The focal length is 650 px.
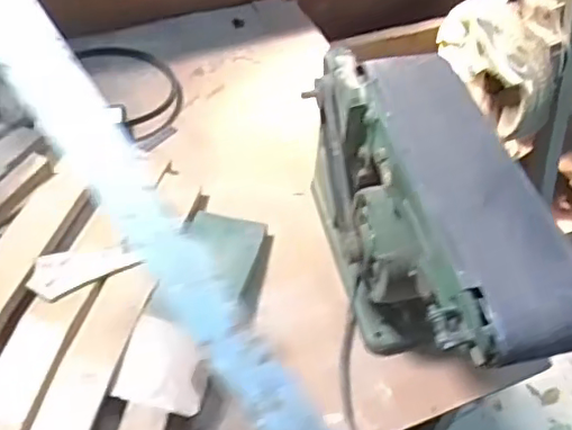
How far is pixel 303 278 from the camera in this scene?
88.9cm

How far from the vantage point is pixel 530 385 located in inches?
60.17

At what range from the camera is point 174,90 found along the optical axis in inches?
43.51

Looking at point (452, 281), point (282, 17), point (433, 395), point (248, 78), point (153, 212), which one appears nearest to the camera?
point (452, 281)

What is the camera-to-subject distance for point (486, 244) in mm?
602

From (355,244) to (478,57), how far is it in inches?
19.59

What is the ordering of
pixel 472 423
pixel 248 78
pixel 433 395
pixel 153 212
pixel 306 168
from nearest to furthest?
pixel 433 395, pixel 153 212, pixel 306 168, pixel 248 78, pixel 472 423

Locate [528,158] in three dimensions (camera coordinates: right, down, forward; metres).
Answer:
(0.533, -0.125, 1.403)

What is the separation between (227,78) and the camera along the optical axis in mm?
1133

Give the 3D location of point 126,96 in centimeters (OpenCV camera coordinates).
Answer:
(-26.1, -19.4, 106.6)

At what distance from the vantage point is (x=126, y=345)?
0.761 m

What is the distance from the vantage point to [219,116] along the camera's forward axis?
1.077 meters

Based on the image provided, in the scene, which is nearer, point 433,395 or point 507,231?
point 507,231

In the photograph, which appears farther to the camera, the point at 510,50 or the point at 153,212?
the point at 510,50

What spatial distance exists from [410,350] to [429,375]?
0.038 meters

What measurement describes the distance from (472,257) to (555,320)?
0.090 m

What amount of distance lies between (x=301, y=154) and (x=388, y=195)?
0.320 meters

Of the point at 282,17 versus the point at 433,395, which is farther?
the point at 282,17

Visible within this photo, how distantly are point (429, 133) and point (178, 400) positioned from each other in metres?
0.406

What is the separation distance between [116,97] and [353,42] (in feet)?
1.834

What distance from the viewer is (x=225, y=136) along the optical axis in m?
1.048

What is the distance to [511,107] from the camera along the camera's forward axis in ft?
3.628

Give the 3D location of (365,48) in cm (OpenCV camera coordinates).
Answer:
(17.1, -35.4, 137.5)
